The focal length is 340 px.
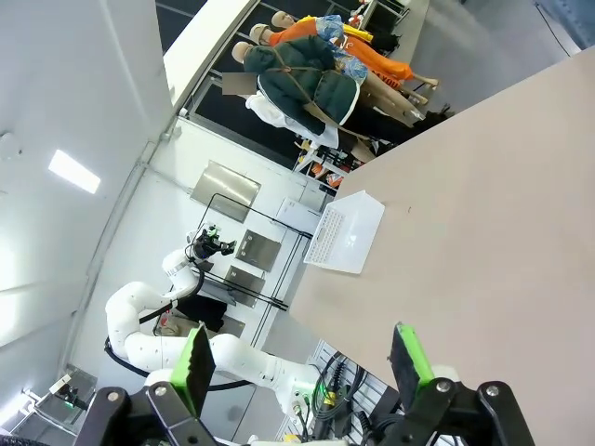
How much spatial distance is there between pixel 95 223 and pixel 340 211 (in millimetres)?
3221

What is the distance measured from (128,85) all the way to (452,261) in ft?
9.639

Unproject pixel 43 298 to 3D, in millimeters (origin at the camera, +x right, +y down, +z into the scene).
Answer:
(-2459, 612, 2531)

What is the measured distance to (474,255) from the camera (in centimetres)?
48.2

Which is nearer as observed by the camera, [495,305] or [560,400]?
[560,400]

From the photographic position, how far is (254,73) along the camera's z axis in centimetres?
210.5

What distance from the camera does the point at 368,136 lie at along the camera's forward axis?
2.254 metres

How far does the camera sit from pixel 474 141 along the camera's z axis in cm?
59.4

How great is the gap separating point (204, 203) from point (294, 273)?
1470mm

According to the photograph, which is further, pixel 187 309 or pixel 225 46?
pixel 225 46

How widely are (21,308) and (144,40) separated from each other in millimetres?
2492

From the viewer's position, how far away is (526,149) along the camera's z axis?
0.445 meters

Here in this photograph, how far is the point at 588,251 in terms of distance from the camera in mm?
286

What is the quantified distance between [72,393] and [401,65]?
3.252 metres

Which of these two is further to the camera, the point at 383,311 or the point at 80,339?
the point at 80,339

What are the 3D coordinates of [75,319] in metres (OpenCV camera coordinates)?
(-2.810, 1.058, 3.489)

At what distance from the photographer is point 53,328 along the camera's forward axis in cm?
296.1

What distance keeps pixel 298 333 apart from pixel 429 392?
331.1 centimetres

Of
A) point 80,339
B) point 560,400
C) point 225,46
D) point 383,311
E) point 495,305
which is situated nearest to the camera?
point 560,400

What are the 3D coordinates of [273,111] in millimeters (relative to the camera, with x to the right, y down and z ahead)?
(-189, -894, 2323)

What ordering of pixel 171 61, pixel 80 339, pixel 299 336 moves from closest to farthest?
1. pixel 299 336
2. pixel 80 339
3. pixel 171 61

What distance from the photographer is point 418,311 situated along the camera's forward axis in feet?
1.827

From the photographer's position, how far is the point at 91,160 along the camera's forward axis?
8.320ft
